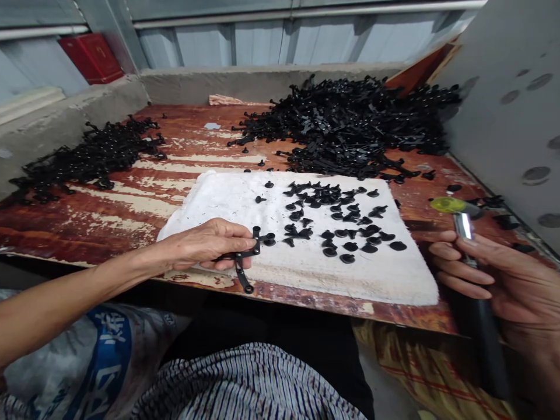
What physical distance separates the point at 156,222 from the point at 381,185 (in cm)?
40.1

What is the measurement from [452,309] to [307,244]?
17.8cm

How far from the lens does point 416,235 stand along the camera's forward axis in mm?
337

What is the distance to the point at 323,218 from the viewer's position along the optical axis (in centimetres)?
30.9

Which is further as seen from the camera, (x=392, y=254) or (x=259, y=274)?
(x=392, y=254)

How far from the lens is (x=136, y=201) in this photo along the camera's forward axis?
29.5 cm

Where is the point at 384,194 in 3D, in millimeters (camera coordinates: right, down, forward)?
(165, -33, 361)

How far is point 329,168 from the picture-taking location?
392 millimetres

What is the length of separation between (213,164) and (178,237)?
0.31m

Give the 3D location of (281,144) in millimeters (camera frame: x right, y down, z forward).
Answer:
(0, -226, 491)

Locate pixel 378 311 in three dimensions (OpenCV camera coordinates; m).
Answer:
(0.107, 0.153, 0.243)

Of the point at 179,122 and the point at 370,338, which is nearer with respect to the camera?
the point at 179,122

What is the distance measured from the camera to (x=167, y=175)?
0.36m

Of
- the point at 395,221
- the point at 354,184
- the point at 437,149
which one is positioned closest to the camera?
the point at 395,221

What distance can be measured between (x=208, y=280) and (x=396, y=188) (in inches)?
15.78

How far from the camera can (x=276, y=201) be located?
1.044 ft

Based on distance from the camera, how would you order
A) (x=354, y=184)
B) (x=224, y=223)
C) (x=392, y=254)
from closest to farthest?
1. (x=224, y=223)
2. (x=392, y=254)
3. (x=354, y=184)

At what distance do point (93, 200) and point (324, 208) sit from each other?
439 mm

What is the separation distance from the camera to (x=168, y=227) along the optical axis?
0.25 meters

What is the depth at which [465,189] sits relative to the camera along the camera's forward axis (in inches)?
17.01

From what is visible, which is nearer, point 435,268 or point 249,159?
point 435,268

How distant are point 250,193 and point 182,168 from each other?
0.20 meters

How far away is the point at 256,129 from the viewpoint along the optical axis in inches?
19.98
